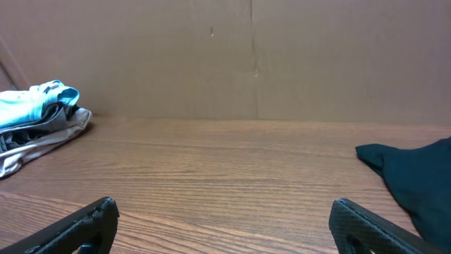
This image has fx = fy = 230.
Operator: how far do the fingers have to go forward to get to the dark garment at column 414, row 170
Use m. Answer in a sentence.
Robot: For the fingertips to be even with the dark garment at column 414, row 170, the arm must advance 0.219 m.
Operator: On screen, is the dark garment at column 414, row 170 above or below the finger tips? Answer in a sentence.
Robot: The dark garment at column 414, row 170 appears above the finger tips in the picture.
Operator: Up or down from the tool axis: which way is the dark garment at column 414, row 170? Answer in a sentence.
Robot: For pointing at the dark garment at column 414, row 170, the required vertical shift in the gripper's own frame is down.
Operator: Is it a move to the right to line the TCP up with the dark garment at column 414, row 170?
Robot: yes
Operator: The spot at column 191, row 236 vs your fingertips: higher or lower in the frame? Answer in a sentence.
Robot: In the frame, the spot at column 191, row 236 appears lower than the fingertips.
